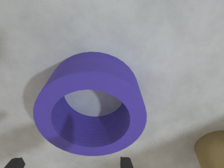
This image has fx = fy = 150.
What's the camera's distance to pixel x=159, y=106? -> 0.204 metres
Measure the straight-line distance from pixel x=167, y=89 to pixel x=76, y=131. -> 0.120 metres
Depth of pixel x=223, y=9 from the viewer? -> 0.144 metres
is pixel x=60, y=161 further away than 0.4 metres from cam -> no
What depth would a depth sensor at the camera report for pixel x=167, y=89? -> 0.189 metres
Compute the depth of pixel x=97, y=149 in camera coordinates. -> 0.171 metres
Tell which is farther away: pixel x=76, y=131 or pixel x=162, y=28. -> pixel x=76, y=131
how far pixel x=223, y=9 from pixel x=159, y=106 -> 0.123 metres
